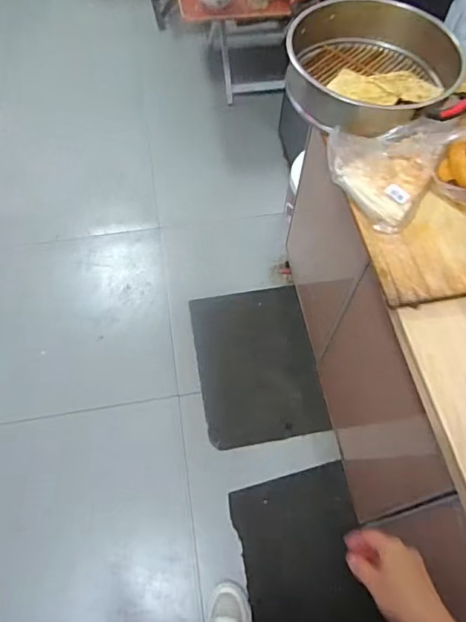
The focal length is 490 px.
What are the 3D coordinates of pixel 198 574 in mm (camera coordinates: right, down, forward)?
(-81, 602, 1212)

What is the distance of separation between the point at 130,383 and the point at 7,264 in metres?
0.57

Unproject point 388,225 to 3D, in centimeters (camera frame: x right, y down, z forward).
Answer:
(24.1, -13.6, 74.2)

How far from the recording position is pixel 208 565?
1216mm

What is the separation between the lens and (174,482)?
50.71 inches

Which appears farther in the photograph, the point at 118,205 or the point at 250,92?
the point at 250,92

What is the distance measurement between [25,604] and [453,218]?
1.23 m

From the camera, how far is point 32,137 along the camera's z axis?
196.4 cm

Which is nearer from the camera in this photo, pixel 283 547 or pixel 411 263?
pixel 411 263

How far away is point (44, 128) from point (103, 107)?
28.2cm

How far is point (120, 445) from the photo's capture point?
1.32 metres

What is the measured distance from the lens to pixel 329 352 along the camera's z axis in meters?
1.19

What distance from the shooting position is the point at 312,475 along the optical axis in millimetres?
1298

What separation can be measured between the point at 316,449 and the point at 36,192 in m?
1.28

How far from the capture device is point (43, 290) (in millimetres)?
1502

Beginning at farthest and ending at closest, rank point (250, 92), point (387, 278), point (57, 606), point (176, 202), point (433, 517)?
point (250, 92)
point (176, 202)
point (57, 606)
point (433, 517)
point (387, 278)

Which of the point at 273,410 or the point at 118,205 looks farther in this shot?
the point at 118,205

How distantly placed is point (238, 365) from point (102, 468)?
44.5 cm

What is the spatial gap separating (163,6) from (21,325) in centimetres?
172.1

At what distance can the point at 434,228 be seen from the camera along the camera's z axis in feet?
2.47

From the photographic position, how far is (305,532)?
4.129 feet

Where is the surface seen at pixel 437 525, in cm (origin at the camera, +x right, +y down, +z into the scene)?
(32.7, 33.6, 81.9)

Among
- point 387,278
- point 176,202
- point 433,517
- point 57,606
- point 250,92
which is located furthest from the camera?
point 250,92
